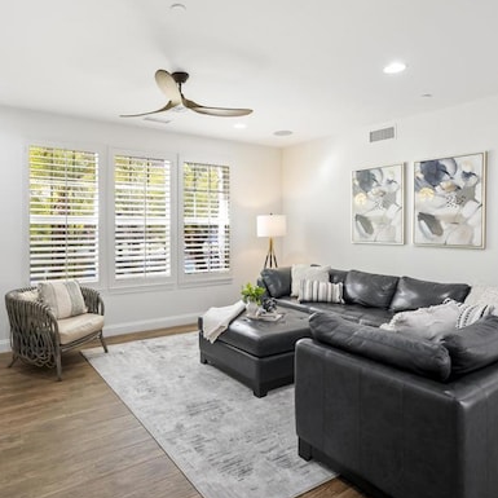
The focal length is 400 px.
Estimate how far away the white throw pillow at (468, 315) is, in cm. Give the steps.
Edge pixels: (442, 303), (493, 310)
True size ~ 35.7 cm
Size in the image = sqrt((493 - 442)**2 + (310 - 303)**2) = 51 px
Distance from the camera = focal length * true size / size in the image = 400 * 35.7 / 51 = 280.0 cm
